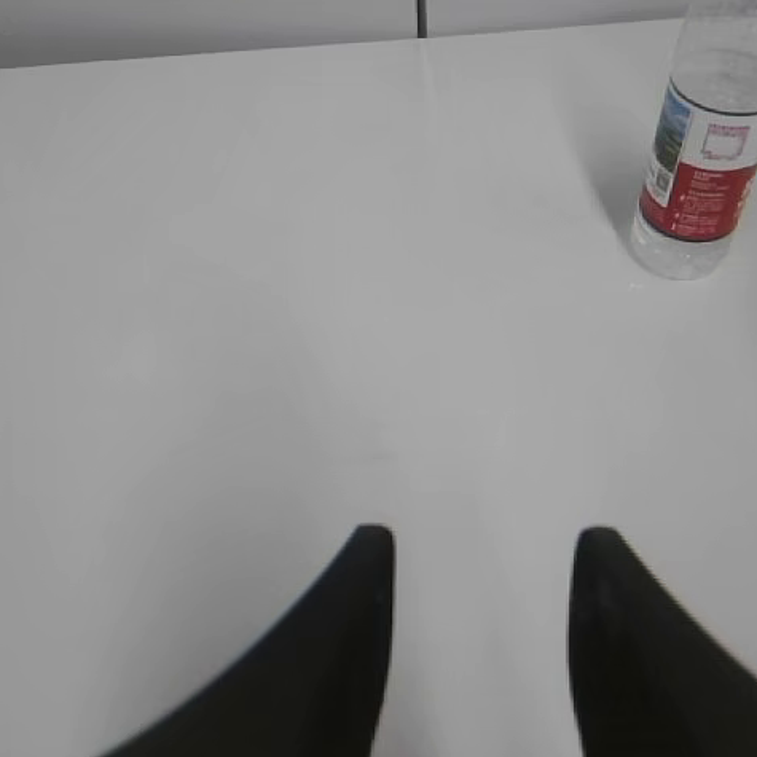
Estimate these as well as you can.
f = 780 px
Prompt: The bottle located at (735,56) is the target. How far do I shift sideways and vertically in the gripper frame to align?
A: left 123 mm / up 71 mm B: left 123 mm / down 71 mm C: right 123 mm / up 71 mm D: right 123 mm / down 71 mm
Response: C

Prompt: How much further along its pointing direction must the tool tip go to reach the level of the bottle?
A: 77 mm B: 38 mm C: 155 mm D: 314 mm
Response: D

